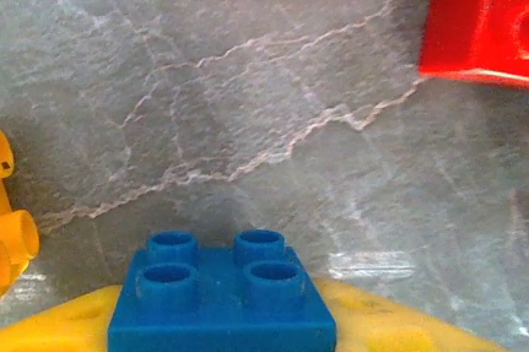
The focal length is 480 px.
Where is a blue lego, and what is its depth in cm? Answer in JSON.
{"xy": [223, 331], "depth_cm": 6.3}
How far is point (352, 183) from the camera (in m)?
0.103
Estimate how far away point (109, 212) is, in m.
0.098
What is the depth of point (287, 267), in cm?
7.6
